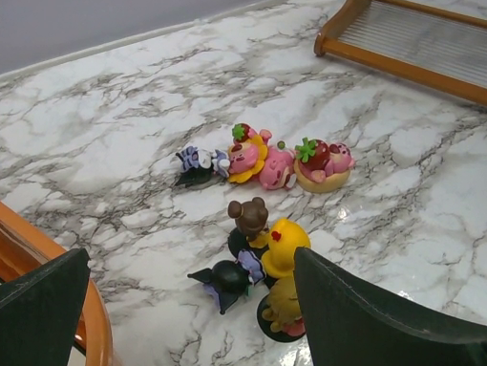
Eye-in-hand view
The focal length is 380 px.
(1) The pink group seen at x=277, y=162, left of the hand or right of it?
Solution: Right
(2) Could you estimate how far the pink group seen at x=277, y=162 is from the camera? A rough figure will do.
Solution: 39 centimeters
